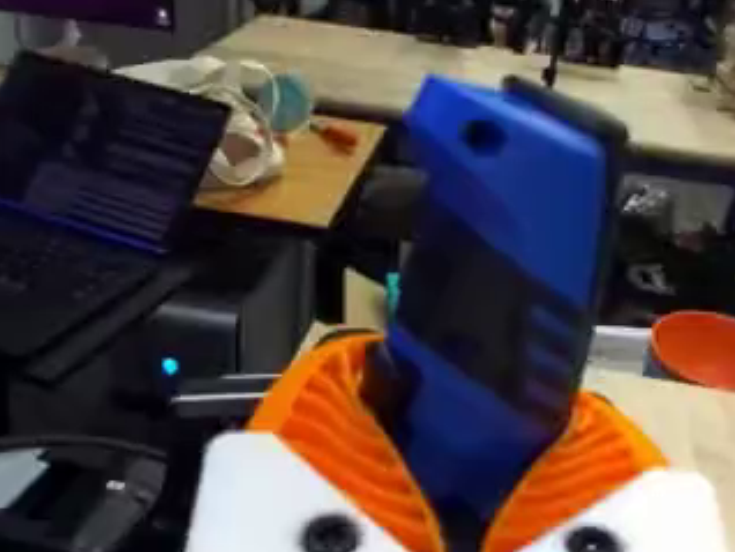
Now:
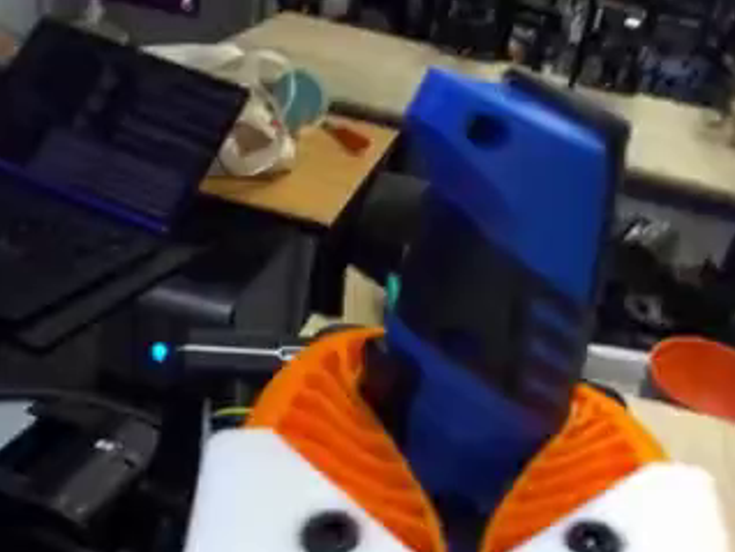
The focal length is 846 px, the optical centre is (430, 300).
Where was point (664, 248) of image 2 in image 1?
[662, 216]
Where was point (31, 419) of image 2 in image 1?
[42, 466]
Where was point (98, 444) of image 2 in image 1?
[109, 485]
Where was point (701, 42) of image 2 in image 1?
[683, 4]
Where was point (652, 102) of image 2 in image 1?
[638, 73]
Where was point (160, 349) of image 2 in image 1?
[170, 364]
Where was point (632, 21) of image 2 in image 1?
out of view
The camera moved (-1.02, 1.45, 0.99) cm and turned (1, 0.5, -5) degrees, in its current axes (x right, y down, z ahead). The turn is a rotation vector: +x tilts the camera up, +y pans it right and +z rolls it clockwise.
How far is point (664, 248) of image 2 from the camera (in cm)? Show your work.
Match in image 1: (662, 216)
Lens distortion: small
Without the rotation = (662, 216) rotated by (-1, -0.5, 5) degrees = (660, 251)
Shift in x = 660 - 664 = -4 px, too small to triangulate
Depth ~ 287.7 cm
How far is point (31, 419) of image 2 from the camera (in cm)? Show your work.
Match in image 1: (42, 466)
Lens distortion: small
Without the rotation = (42, 466) rotated by (-1, -0.5, 5) degrees = (18, 447)
Shift in y = 447 - 419 = 28 px
Pixels from centre = 447 - 300 = 147 px
Depth = (focal length * move down - pixels from centre * move ahead) / shift = (846 * 1.45 - 147 * 0.99) / 28 = (1226.7 - 145.53) / 28 = 1081.17 / 28 = 38.6 cm
